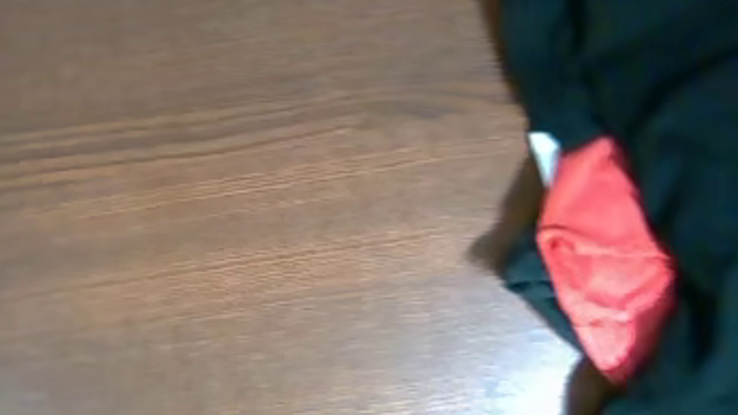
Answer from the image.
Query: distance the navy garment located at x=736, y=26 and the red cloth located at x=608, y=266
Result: approx. 15.8 centimeters
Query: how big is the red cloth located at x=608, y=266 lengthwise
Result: approx. 12.7 centimeters
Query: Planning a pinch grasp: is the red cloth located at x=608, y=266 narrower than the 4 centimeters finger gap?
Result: no
